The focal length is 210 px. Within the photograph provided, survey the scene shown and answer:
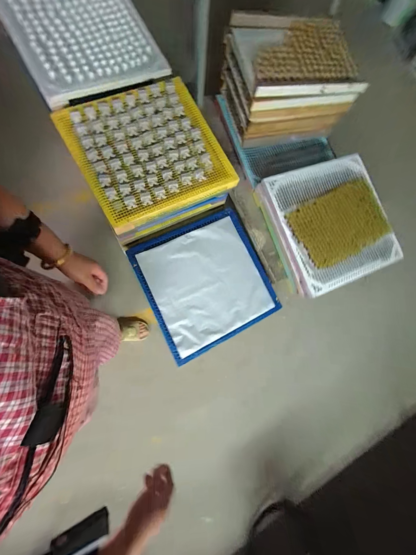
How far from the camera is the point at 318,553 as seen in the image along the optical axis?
1.06m

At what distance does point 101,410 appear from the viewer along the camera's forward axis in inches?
47.83

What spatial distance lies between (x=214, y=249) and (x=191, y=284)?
8.65 inches

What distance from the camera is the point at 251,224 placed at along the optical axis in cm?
116.8

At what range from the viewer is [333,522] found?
3.786 feet

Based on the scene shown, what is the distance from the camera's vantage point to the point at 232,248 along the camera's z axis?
1107mm

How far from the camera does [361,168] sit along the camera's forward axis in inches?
42.63

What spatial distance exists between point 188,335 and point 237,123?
115.4 cm

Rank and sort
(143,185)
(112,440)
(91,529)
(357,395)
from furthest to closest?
1. (357,395)
2. (112,440)
3. (143,185)
4. (91,529)

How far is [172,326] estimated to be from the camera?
996mm

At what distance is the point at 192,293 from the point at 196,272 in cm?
10.9

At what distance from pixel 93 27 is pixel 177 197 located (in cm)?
95.8

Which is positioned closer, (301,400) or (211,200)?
(211,200)

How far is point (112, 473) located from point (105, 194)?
132.5 cm

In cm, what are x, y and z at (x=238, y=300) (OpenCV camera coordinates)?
(15.6, 11.7, 106.0)

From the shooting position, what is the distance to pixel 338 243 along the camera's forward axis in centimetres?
102.8

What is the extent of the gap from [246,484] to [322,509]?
47.6cm

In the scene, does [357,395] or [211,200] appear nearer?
[211,200]

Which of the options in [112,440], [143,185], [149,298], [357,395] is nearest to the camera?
[143,185]

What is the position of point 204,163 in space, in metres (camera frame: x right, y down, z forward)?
(-0.017, -0.534, 0.973)

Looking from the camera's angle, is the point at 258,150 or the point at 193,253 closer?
the point at 193,253

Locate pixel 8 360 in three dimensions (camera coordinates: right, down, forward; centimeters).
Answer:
(-15.9, 6.6, 16.5)

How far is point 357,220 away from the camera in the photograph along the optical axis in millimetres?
1075
